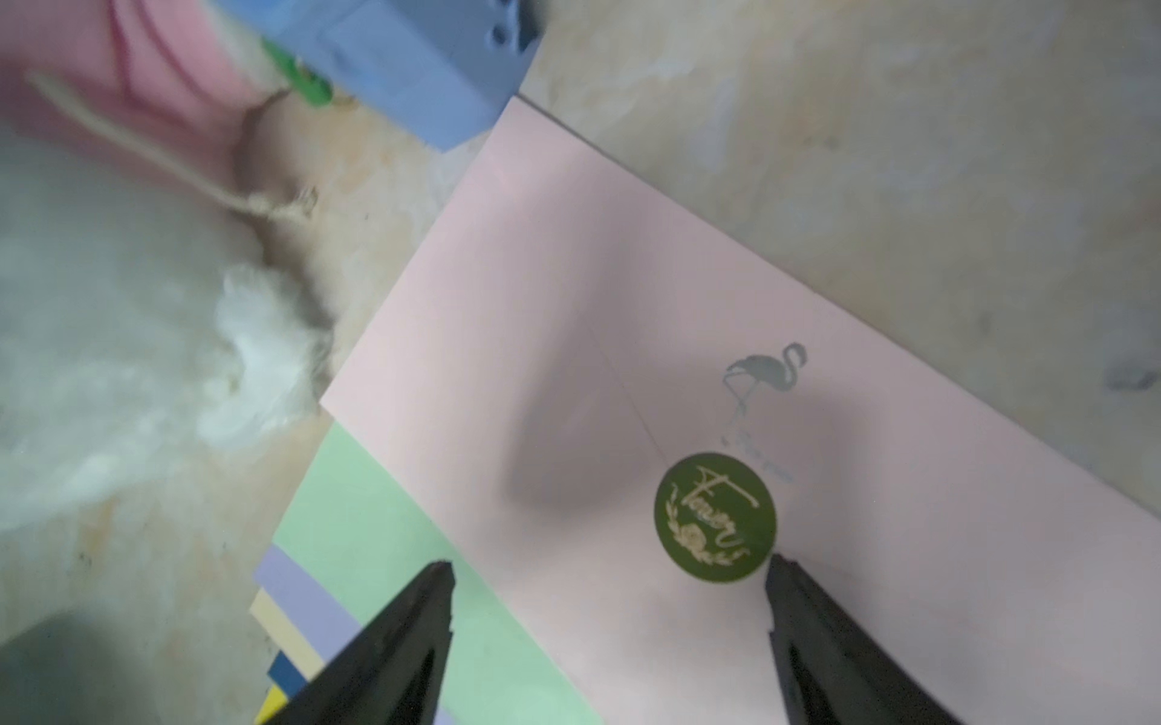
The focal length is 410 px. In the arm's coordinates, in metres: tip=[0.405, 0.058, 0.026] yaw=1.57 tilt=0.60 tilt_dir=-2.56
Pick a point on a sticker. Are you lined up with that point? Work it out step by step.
Sticker: at (715, 517)
Spot straight below the gripper: (622, 551)
Offset right in the picture ≈ 0.025 m
Offset up in the picture ≈ 0.012 m
Picture right, in the arm's axes = (cos(yaw), sin(yaw)) = (cos(1.57), sin(1.57)) = (0.001, 1.000)
Picture up, in the arm's axes = (-sin(yaw), cos(yaw)) = (-1.000, 0.001)
Move = offset right * picture right + offset up * picture up = 0.025 * (0.001, 1.000) + 0.012 * (-1.000, 0.001) = (-0.012, 0.025) m
Goal = tip + move = (0.405, 0.058) + (-0.012, 0.025) = (0.393, 0.083) m
Distance to move = sqrt((-0.012)^2 + 0.025^2) = 0.028 m
Lined up (within 0.02 m)? 0.028 >= 0.02, so no
